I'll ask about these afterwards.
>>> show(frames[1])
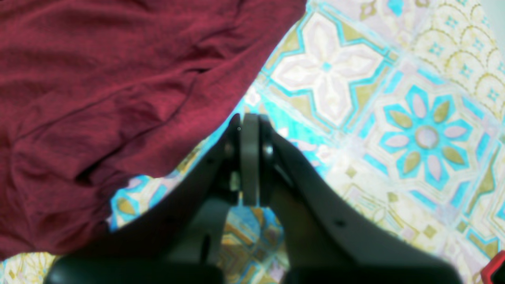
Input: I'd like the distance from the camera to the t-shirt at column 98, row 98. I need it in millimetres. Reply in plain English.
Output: The t-shirt at column 98, row 98 sits 164mm from the camera.
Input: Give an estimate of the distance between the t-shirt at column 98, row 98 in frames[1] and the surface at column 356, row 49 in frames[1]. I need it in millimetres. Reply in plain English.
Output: Straight-line distance, the t-shirt at column 98, row 98 in frames[1] to the surface at column 356, row 49 in frames[1]: 204mm.
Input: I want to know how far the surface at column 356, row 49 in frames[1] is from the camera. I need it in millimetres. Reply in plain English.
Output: The z-distance from the camera to the surface at column 356, row 49 in frames[1] is 170mm.
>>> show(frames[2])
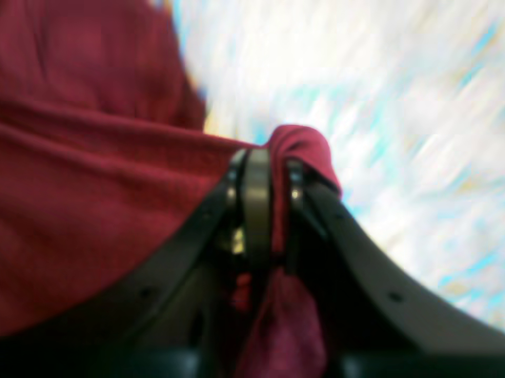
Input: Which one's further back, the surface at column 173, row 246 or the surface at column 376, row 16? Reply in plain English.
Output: In this photo, of the surface at column 173, row 246 and the surface at column 376, row 16, the more distant one is the surface at column 376, row 16.
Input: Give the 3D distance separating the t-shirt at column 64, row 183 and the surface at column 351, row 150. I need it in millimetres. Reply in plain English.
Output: The distance from the t-shirt at column 64, row 183 to the surface at column 351, row 150 is 162mm.
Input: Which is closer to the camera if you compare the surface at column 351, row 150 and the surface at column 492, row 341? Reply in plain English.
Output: In the depth comparison of the surface at column 351, row 150 and the surface at column 492, row 341, the closer one is the surface at column 492, row 341.
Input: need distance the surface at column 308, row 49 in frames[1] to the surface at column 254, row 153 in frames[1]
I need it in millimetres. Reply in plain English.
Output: The 3D distance between the surface at column 308, row 49 in frames[1] and the surface at column 254, row 153 in frames[1] comes to 121mm.
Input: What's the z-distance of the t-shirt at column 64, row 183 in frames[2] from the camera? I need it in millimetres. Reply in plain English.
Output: The camera is separated from the t-shirt at column 64, row 183 in frames[2] by 161mm.
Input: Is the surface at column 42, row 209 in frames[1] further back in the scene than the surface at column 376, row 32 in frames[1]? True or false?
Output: False
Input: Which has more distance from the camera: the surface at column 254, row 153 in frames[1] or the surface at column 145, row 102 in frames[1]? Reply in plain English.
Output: Between the surface at column 145, row 102 in frames[1] and the surface at column 254, row 153 in frames[1], the more distant from the lens is the surface at column 145, row 102 in frames[1].
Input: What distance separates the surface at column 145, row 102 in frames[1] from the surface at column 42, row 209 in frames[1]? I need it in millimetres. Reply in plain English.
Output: distance from the surface at column 145, row 102 in frames[1] to the surface at column 42, row 209 in frames[1] is roughly 102mm
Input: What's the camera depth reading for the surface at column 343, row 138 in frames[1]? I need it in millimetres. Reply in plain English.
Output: The distance from the camera to the surface at column 343, row 138 in frames[1] comes out to 162mm.
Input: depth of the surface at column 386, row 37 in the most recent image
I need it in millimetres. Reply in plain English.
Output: The distance between the lens and the surface at column 386, row 37 in the most recent image is 182mm.
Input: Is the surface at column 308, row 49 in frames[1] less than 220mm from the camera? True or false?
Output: True
